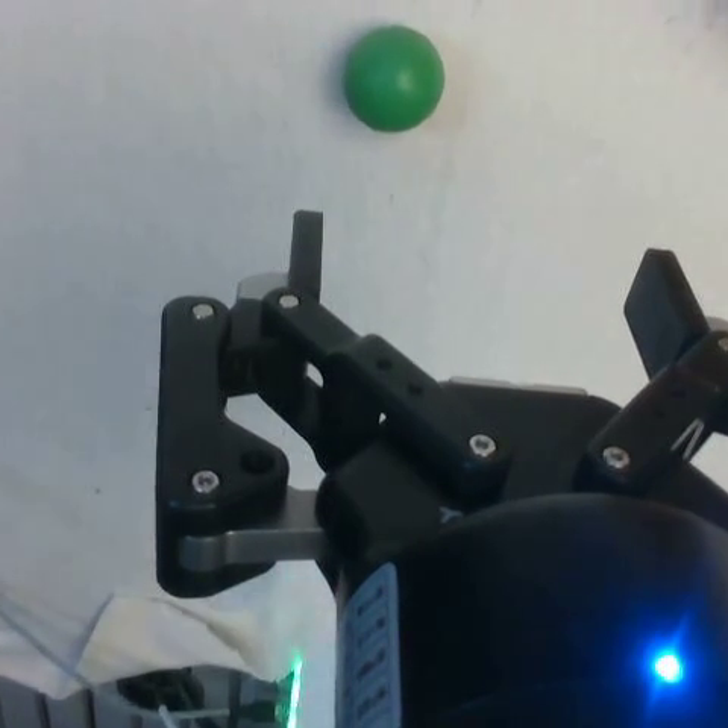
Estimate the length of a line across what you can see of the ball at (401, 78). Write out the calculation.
Real span ≈ 4.3 cm
Endpoints: (342, 78), (445, 78)
Apparent span = 445 − 342 = 103 px
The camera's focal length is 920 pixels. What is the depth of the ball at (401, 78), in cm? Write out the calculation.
Depth = focal length × real span / apparent span = 920 × 4.3 / 103 = 38.4 cm
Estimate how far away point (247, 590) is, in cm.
65.6
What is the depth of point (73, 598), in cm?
67.8
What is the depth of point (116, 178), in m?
0.462
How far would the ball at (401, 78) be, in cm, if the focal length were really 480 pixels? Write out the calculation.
Depth = focal length × real span / apparent span = 480 × 4.3 / 103 = 20.0 cm
